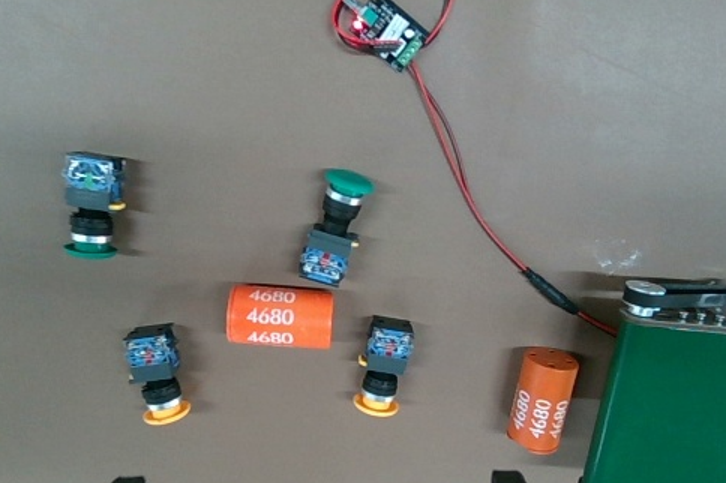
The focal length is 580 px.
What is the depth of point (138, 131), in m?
0.44
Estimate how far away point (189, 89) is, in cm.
43.4
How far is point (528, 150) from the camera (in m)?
0.46
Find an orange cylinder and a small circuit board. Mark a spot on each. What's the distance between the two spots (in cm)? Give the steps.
Orange cylinder: pixel (270, 315), depth ≈ 44.7 cm
Small circuit board: pixel (387, 23), depth ≈ 41.6 cm
Difference across the image ≈ 23.0 cm
Depth difference = 44.7 - 41.6 = 3.1 cm
Distance = √(difference across the image² + depth difference²) = √(23.0² + 3.1²) = 23.2 cm
